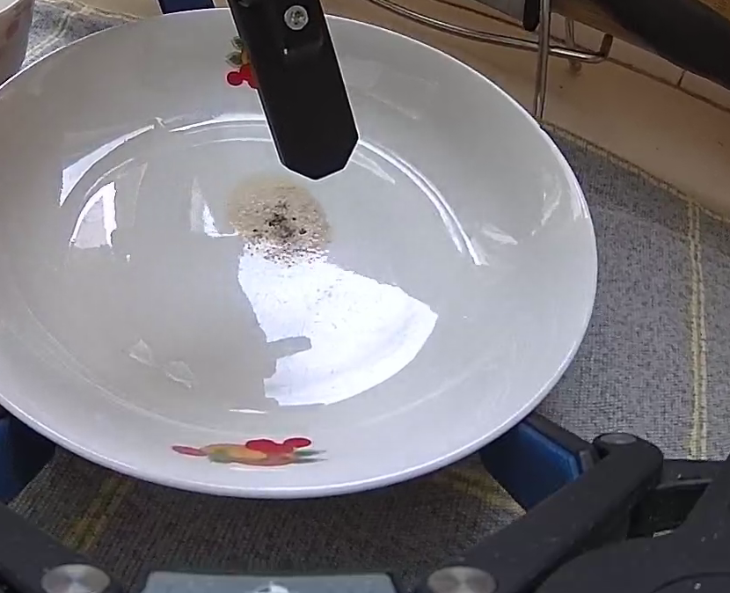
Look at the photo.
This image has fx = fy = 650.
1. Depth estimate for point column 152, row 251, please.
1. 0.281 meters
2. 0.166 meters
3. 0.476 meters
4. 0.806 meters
2
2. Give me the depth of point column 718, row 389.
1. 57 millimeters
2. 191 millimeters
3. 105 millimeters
2
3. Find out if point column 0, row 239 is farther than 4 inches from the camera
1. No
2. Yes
2
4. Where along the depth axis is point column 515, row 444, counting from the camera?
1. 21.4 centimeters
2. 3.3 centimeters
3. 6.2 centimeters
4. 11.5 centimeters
4
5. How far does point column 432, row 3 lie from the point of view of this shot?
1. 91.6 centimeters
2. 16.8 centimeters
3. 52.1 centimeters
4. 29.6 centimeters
4
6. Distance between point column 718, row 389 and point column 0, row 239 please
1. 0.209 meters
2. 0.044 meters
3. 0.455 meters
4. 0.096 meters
1
